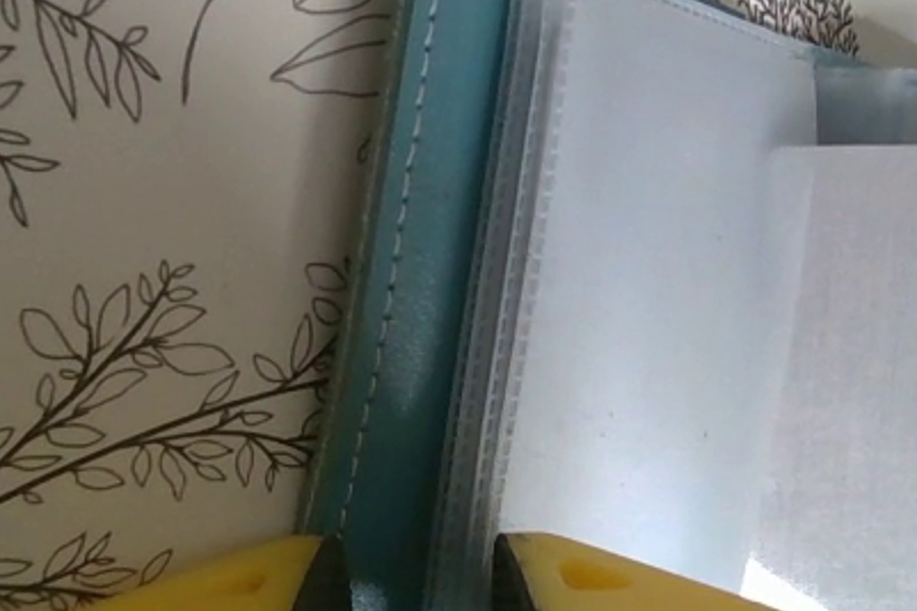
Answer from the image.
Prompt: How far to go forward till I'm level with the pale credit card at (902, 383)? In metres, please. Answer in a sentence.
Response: In the pointing direction, the distance still to close between the jaws and the pale credit card at (902, 383) is 0.03 m.

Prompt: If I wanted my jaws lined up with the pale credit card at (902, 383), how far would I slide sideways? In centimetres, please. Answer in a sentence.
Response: The left/right gap between the gripper fingers and the pale credit card at (902, 383) measures 7 cm right.

